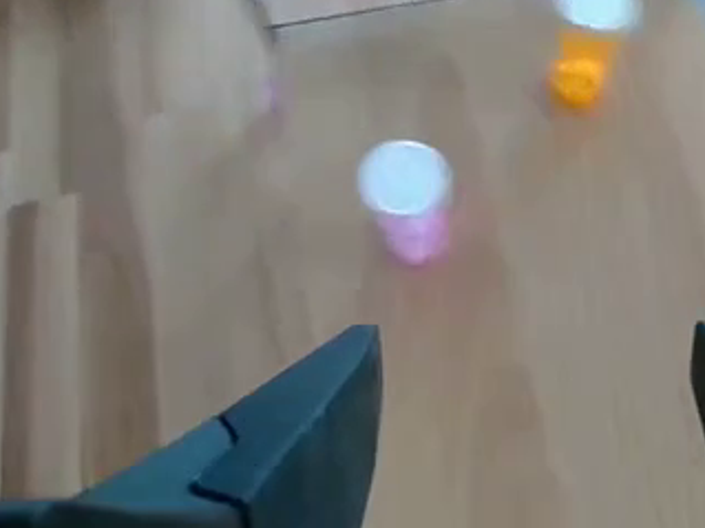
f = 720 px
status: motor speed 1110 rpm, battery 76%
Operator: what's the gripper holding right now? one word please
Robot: nothing
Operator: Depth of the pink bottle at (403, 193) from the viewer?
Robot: 23.5 cm
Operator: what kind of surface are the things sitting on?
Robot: a light wood-look surface
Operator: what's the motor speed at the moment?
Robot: the motor speed is 1110 rpm.
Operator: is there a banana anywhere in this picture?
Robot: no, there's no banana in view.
